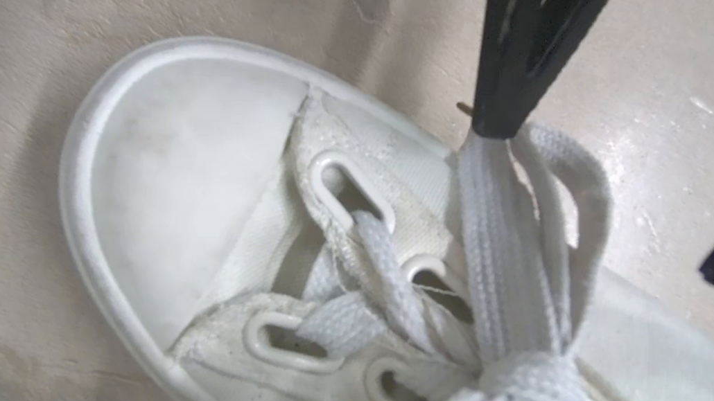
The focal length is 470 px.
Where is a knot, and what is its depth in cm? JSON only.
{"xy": [538, 377], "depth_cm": 8.1}
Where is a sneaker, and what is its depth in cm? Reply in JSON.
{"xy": [339, 281], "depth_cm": 11.0}
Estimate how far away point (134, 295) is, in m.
0.107
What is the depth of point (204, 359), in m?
0.110
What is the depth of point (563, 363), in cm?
8.3
